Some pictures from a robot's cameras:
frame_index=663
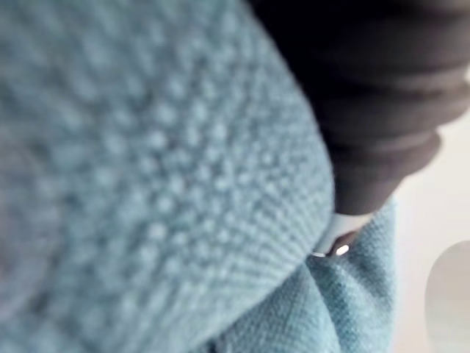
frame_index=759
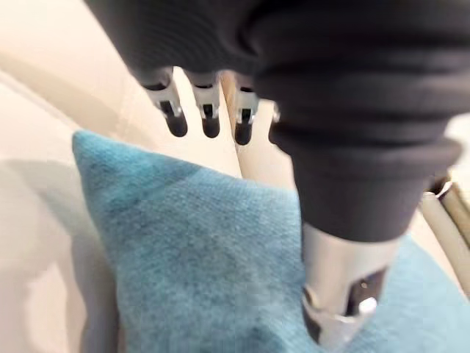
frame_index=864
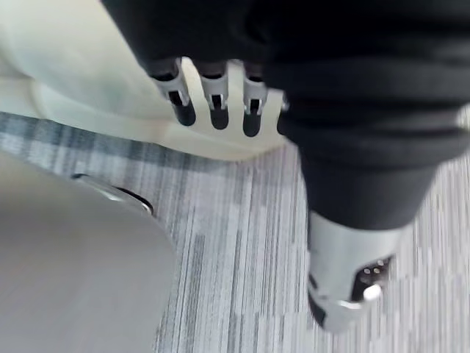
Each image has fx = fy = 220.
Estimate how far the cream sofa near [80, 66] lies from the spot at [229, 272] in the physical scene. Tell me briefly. Approximately 57.7 cm.
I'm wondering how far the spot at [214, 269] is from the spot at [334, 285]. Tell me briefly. Around 61.6 cm.
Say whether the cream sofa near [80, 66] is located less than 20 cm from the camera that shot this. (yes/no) No.
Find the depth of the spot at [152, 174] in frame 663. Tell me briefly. The spot at [152, 174] in frame 663 sits about 3.5 cm away.
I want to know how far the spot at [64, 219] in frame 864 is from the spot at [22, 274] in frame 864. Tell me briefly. It's about 4.6 cm.
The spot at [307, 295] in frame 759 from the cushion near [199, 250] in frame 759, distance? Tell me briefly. It comes to 4.4 cm.
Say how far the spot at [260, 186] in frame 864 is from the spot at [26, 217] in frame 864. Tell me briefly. Close to 60.9 cm.
